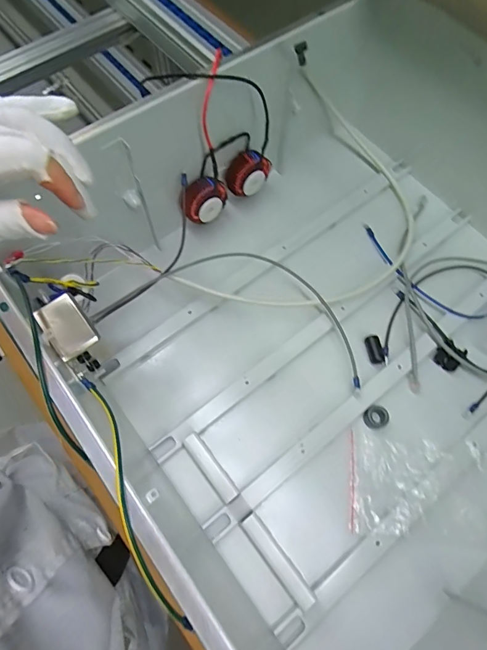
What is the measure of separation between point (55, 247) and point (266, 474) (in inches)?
15.07

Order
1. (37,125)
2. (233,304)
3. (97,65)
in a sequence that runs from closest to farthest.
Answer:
(37,125) < (233,304) < (97,65)

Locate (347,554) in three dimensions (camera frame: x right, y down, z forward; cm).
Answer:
(12.1, 26.5, 45.9)

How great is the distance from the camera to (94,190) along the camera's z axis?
1.534 ft

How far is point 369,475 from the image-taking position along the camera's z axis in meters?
0.49

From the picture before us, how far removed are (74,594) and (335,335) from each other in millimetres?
409

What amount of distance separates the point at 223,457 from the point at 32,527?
228 millimetres

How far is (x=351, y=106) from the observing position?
0.63m

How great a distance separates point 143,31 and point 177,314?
954mm

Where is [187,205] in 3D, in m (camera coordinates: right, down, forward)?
(-0.077, -0.166, 0.549)

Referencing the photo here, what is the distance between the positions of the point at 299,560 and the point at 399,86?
0.67 m

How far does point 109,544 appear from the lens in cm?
44.6

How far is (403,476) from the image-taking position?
495 millimetres

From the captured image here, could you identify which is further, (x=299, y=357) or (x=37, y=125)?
(x=299, y=357)

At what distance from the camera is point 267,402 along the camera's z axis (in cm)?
52.2

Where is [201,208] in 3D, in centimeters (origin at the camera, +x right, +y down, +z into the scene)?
(-5.8, -16.3, 55.8)

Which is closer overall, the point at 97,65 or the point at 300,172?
the point at 300,172

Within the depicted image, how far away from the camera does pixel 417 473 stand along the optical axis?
49.4cm

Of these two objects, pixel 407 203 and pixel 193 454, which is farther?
pixel 407 203

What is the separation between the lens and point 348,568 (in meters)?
0.45

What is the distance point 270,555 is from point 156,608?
0.844 ft

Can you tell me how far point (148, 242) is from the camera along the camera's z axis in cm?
59.2

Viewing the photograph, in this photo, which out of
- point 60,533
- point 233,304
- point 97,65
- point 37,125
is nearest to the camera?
point 37,125
